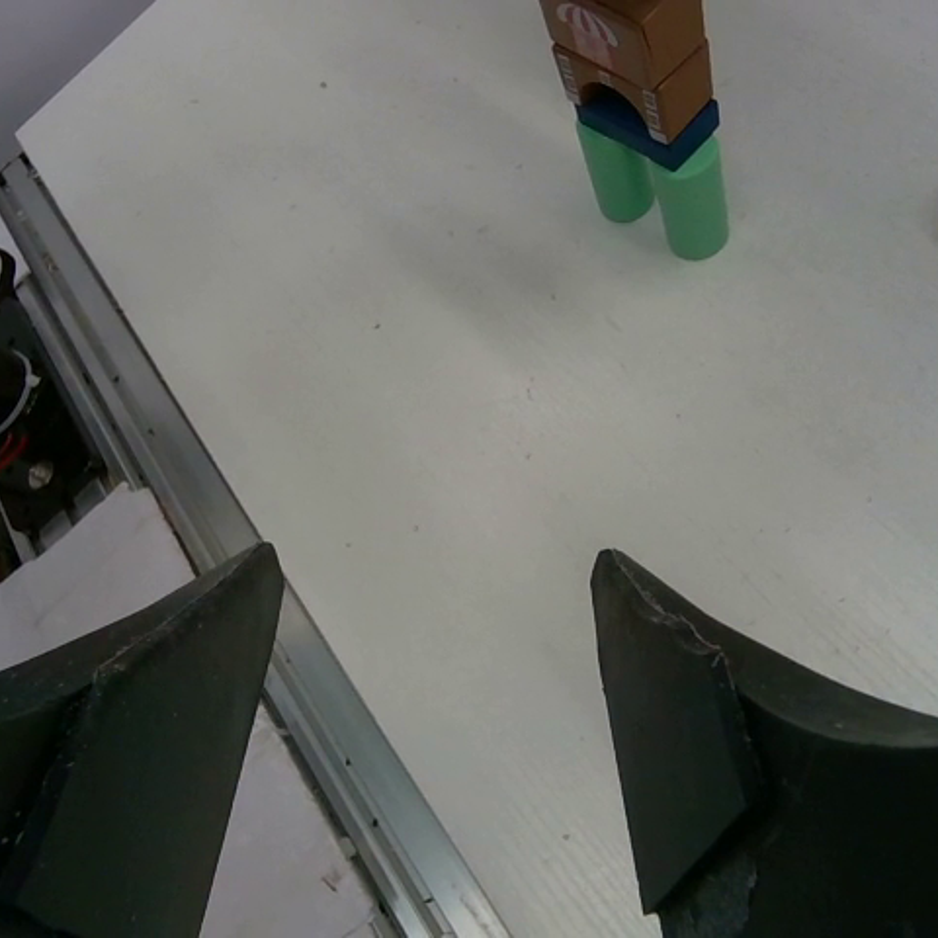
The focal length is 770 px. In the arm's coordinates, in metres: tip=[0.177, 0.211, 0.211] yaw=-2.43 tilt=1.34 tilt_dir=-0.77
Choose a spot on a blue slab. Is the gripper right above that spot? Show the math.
Blue slab: pixel (608, 112)
Going straight down, the gripper lands at: (617, 709)
Gap right in the image ≈ 0.030 m
Gap up in the image ≈ 0.237 m
Image right, in the arm's axes = (cos(yaw), sin(yaw)) = (cos(-2.43), sin(-2.43)) = (-0.757, -0.653)
Image up, in the arm's axes = (-sin(yaw), cos(yaw)) = (0.653, -0.757)
Move = gap right · image right + gap up · image up = 0.030 · (-0.757, -0.653) + 0.237 · (0.653, -0.757) = (0.132, -0.199) m
Goal = tip + move = (0.177, 0.211) + (0.132, -0.199) = (0.309, 0.012) m
Length of the move = √(0.132² + (-0.199)²) = 0.239 m
Lined up (within 0.02 m)? 0.239 ≥ 0.02, so no
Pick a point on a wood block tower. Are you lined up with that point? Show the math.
Wood block tower: pixel (634, 57)
Going straight down, the gripper lands at: (617, 709)
Gap right in the image ≈ 0.045 m
Gap up in the image ≈ 0.213 m
Image right, in the arm's axes = (cos(yaw), sin(yaw)) = (cos(-2.43), sin(-2.43)) = (-0.757, -0.653)
Image up, in the arm's axes = (-sin(yaw), cos(yaw)) = (0.653, -0.757)
Move = gap right · image right + gap up · image up = 0.045 · (-0.757, -0.653) + 0.213 · (0.653, -0.757) = (0.105, -0.191) m
Goal = tip + move = (0.177, 0.211) + (0.105, -0.191) = (0.282, 0.020) m
Length of the move = √(0.105² + (-0.191)²) = 0.218 m
Lined up (within 0.02 m)? 0.218 ≥ 0.02, so no
